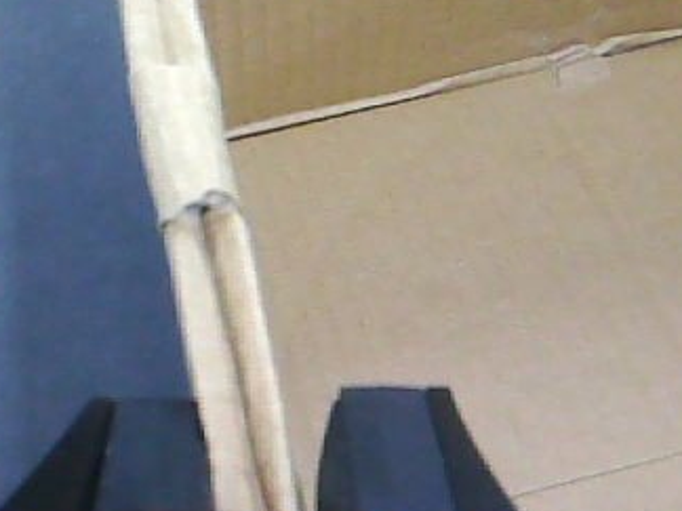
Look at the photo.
Prompt: Please estimate how far the spot at pixel [527, 99] lies from the spot at pixel [266, 171].
[A] 0.148 meters [B] 0.100 meters
Response: B

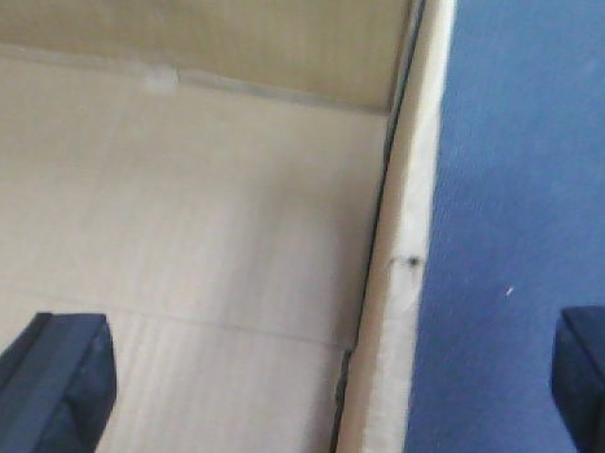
Prompt: Please estimate how far the spot at pixel [171, 126] lies from the spot at pixel [434, 388].
[A] 0.208 meters [B] 0.135 meters
Response: A

